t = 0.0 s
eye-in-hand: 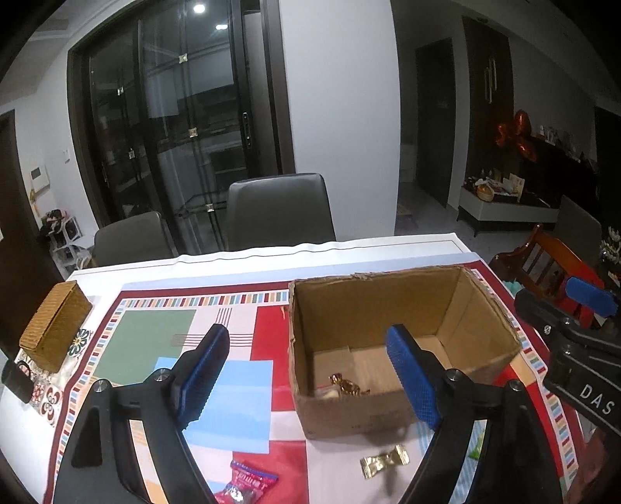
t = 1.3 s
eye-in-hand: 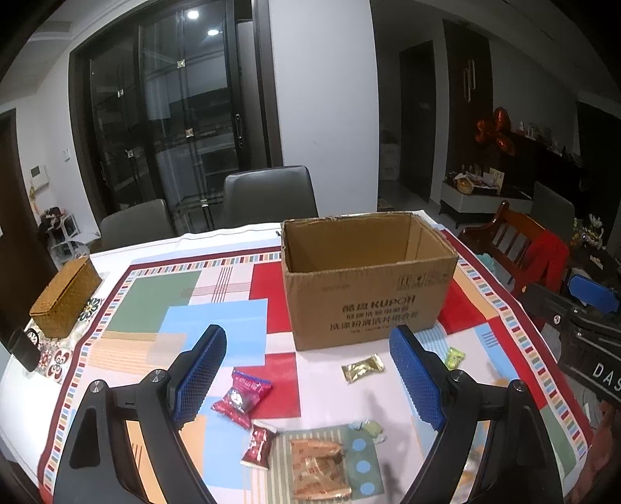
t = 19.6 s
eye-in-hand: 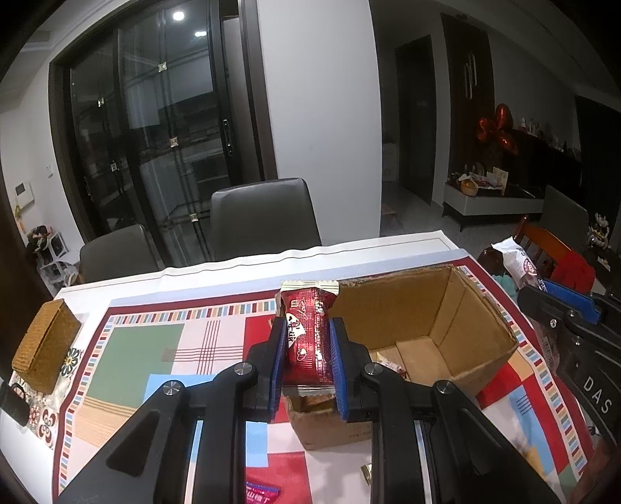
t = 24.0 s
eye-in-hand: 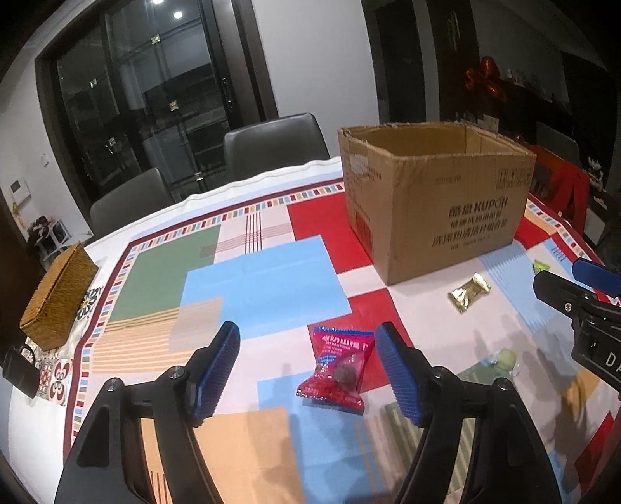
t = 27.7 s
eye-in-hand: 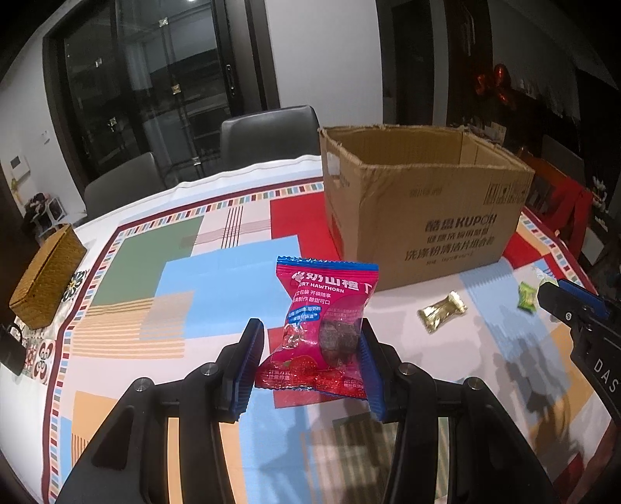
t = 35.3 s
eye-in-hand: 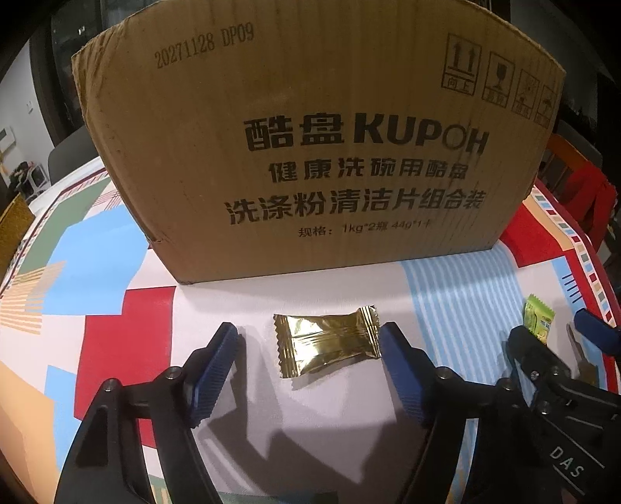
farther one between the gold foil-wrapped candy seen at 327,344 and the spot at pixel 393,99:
The gold foil-wrapped candy seen at 327,344.
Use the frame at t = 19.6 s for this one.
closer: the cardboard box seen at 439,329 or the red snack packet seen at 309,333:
The red snack packet.
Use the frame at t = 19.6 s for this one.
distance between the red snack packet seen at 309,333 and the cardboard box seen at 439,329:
0.30 m.
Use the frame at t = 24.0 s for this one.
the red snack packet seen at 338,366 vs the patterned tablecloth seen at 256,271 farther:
The patterned tablecloth.
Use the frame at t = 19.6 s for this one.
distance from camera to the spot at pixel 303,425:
0.16 m.
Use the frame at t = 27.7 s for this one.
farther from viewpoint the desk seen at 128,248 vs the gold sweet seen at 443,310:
The desk.
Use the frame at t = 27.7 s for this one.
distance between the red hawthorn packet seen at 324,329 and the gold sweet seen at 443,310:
0.19 m.
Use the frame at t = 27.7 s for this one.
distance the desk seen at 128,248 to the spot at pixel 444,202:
0.55 m.
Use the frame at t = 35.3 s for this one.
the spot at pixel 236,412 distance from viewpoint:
0.10 m.
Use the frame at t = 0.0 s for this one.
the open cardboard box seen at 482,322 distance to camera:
0.23 m.
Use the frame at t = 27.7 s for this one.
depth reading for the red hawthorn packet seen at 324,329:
0.10 m.
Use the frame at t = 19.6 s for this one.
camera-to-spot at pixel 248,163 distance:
1.26 m.
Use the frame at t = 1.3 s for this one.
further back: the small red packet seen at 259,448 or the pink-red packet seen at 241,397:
The pink-red packet.
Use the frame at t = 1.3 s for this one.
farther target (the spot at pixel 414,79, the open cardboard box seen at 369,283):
The spot at pixel 414,79.
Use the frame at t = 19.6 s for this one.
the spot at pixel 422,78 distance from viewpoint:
1.94 m.
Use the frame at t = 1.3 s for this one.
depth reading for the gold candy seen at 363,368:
0.31 m.
